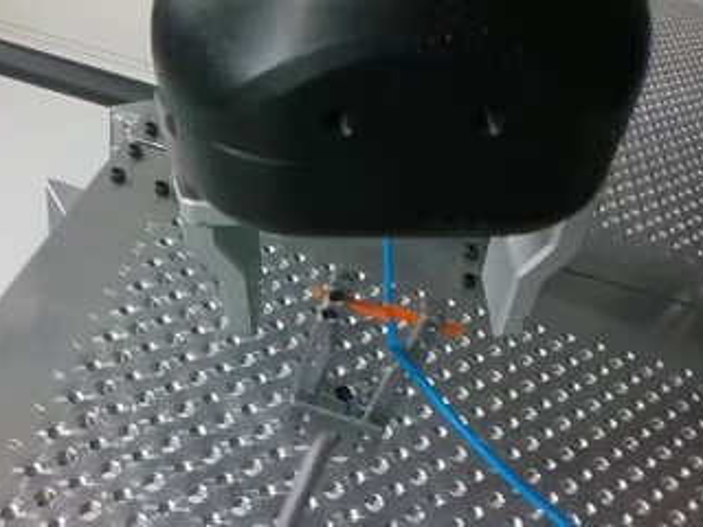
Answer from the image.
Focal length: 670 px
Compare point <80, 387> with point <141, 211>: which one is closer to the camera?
point <80, 387>
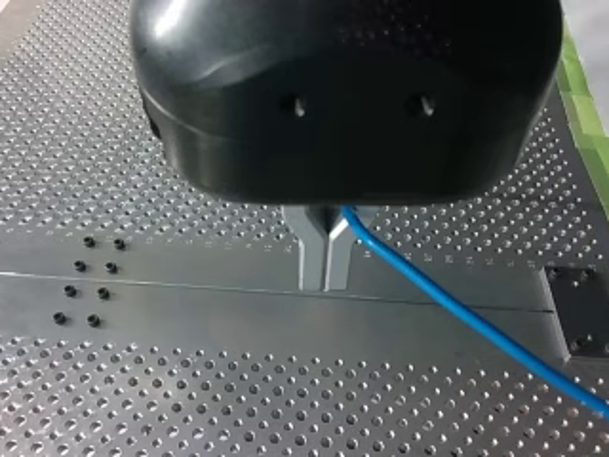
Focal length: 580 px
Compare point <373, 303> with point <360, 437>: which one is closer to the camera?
point <360, 437>
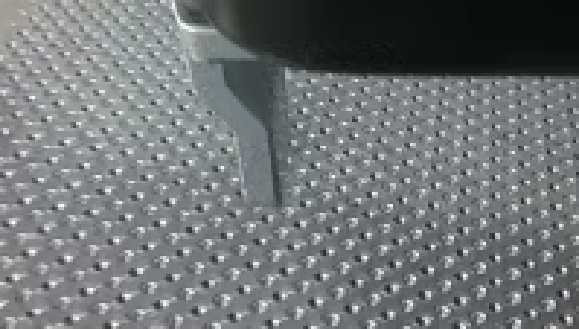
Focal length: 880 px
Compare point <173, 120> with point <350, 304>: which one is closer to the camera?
point <350, 304>
